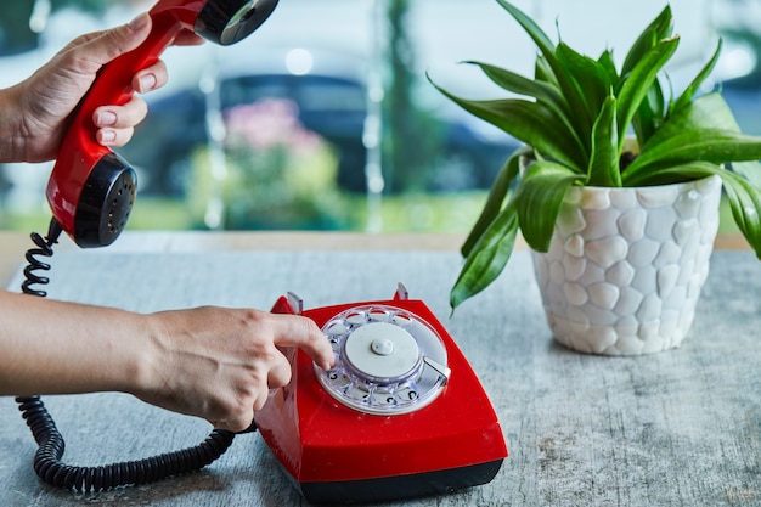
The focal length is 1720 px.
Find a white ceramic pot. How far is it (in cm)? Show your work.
Position in the image: (627, 266)
Endpoints: (557, 339), (717, 176)
Size in the image = sqrt((717 - 557)**2 + (339 - 176)**2) = 228 px
Physical size ~ 14.9 cm
Distance = focal length * physical size / size in the image = 1720 * 14.9 / 228 = 112.4 cm
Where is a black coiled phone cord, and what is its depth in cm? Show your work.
Position in the image: (55, 438)
Endpoints: (28, 251), (137, 484)
Size in the image = sqrt((137 - 28)**2 + (484 - 251)**2) = 257 px
Physical size ~ 15.0 cm
Distance = focal length * physical size / size in the image = 1720 * 15.0 / 257 = 100.4 cm
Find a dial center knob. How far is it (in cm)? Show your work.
Position in the image: (382, 350)
Endpoints: (344, 345), (420, 356)
Size in the image = sqrt((420 - 344)**2 + (356 - 345)**2) = 77 px
Physical size ~ 4.4 cm
Distance = focal length * physical size / size in the image = 1720 * 4.4 / 77 = 98.3 cm
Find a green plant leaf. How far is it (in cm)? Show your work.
Position in the image: (529, 127)
Endpoints: (429, 78), (585, 153)
Size in the image = sqrt((585 - 429)**2 + (153 - 78)**2) = 173 px
Physical size ~ 11.3 cm
Distance = focal length * physical size / size in the image = 1720 * 11.3 / 173 = 112.3 cm
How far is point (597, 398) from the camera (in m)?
1.097
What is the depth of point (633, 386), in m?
1.114
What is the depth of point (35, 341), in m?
0.867
